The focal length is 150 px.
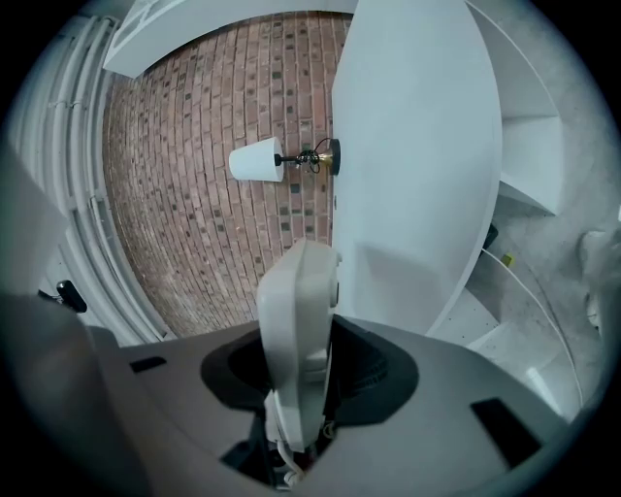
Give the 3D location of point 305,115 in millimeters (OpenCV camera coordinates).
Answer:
(-22, -544, 488)

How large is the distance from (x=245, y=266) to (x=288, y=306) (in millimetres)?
816

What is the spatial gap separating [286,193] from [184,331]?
1756 mm

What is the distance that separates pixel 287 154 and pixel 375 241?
0.541 meters

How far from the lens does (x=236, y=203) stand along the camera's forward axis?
642 millimetres

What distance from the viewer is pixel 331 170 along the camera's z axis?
48.6 centimetres

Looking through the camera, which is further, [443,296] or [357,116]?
[357,116]

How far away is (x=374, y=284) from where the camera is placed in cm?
24.3

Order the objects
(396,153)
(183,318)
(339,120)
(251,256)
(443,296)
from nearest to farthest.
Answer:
(443,296), (396,153), (339,120), (251,256), (183,318)

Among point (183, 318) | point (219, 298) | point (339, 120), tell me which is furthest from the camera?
point (183, 318)

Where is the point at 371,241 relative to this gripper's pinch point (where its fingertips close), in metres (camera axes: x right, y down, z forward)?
(0.116, -0.064, 0.147)

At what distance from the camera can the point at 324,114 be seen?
1.586ft

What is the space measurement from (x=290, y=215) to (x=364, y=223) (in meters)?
0.449

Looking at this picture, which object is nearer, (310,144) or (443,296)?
(443,296)

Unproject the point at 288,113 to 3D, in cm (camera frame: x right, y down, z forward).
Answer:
(-9.1, -55.8, 48.2)

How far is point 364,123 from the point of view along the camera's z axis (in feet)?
0.718

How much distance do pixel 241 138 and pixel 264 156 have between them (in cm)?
27.3

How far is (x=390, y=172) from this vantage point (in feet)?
0.553

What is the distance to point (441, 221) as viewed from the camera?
0.098 m

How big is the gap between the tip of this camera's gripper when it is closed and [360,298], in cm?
25.4

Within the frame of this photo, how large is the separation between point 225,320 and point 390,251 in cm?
128.0

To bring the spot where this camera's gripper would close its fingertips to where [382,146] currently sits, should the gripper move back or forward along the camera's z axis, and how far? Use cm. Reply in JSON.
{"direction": "forward", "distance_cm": 6.8}

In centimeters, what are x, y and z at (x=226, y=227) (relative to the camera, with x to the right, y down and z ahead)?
(-43.2, -10.0, 69.1)

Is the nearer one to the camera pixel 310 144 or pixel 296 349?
pixel 296 349

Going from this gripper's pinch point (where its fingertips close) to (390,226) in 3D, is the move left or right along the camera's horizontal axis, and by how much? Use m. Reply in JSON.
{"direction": "right", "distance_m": 0.116}

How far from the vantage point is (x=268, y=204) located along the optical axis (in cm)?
64.9

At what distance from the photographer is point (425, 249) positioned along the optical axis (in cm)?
11.9
